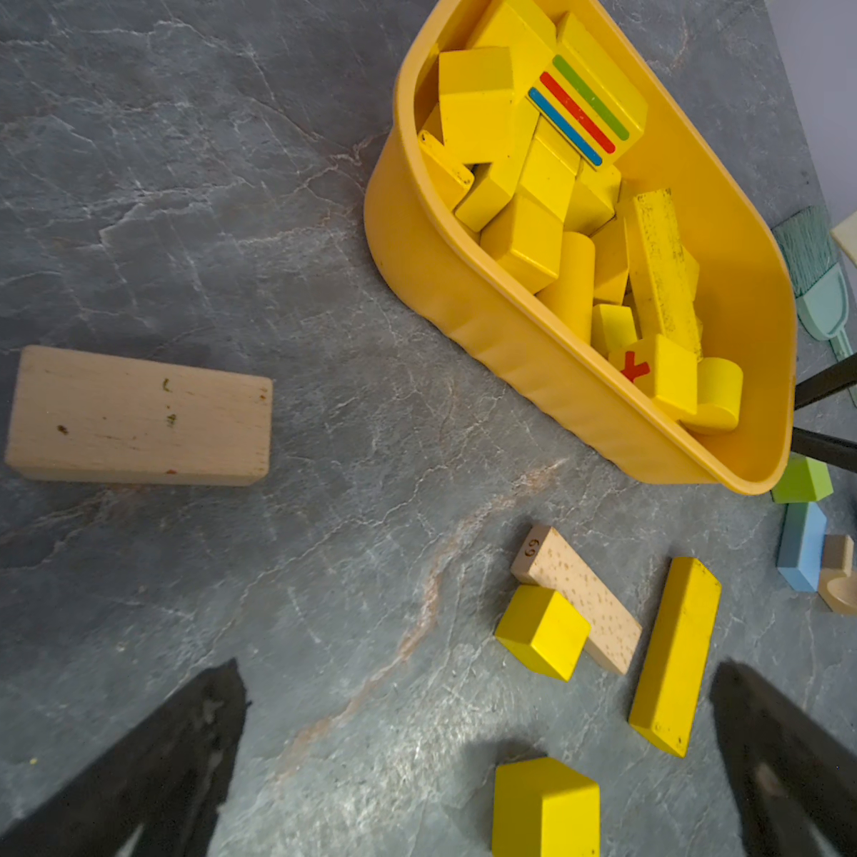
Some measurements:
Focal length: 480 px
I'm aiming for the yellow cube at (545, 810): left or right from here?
right
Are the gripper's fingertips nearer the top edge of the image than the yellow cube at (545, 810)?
yes
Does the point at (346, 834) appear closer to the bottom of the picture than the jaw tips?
yes
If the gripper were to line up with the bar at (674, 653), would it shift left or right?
right
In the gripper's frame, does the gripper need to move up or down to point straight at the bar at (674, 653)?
down
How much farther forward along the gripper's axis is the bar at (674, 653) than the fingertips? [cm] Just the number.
10.9
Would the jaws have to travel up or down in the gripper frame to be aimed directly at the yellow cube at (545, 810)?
down
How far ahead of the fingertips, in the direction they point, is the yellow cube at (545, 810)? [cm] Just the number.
3.4
